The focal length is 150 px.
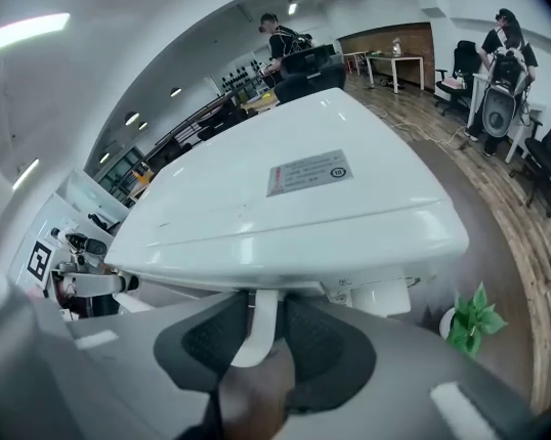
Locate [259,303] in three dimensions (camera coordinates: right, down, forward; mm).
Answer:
(-10, 56, 96)

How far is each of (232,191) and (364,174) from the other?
0.337 feet

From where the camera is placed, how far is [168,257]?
117 millimetres

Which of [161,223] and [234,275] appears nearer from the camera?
[234,275]

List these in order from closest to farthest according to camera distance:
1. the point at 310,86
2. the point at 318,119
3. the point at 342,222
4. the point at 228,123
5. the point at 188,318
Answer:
the point at 188,318 → the point at 342,222 → the point at 318,119 → the point at 310,86 → the point at 228,123

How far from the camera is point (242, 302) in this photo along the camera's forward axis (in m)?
0.09

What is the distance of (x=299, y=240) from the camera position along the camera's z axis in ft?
0.29

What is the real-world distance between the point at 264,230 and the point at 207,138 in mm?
1591

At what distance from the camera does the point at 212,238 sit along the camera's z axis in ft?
0.36

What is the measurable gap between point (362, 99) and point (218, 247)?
3.68 metres

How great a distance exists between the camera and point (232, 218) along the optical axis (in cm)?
11.4

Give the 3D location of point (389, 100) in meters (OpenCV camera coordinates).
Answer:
(2.097, -2.146, 2.016)

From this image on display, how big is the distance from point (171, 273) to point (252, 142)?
15.2cm

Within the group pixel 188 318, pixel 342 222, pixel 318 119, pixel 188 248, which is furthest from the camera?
pixel 318 119

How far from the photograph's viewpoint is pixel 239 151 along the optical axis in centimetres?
15.6

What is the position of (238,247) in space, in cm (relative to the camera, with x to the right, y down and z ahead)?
(-2.5, 1.8, 10.0)

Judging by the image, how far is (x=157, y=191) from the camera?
20.8 centimetres

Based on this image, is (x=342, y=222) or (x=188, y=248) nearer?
(x=342, y=222)

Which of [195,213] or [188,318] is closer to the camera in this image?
[188,318]

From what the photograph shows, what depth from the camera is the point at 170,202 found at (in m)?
0.16

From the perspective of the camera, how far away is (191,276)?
10.6 cm

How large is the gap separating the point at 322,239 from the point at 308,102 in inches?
6.83

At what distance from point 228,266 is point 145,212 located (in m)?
0.18
